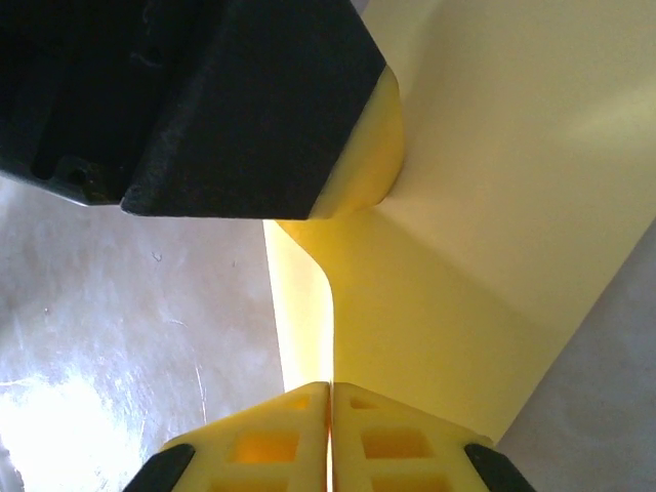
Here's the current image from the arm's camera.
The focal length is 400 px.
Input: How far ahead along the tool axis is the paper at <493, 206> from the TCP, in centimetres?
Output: 2.9 centimetres.
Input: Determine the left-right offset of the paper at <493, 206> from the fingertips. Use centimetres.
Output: 4.2 centimetres to the right.
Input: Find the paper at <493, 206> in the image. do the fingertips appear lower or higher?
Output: Lower.
